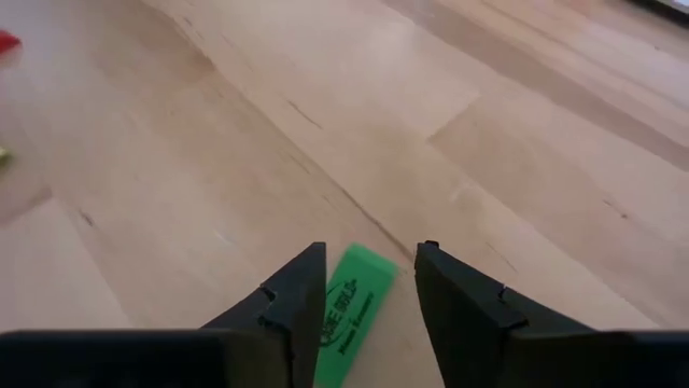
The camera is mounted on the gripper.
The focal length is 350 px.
The up/down move of the end effector in its own frame that lines it up with the green eraser @ (360, 285) is 0.019 meters down.
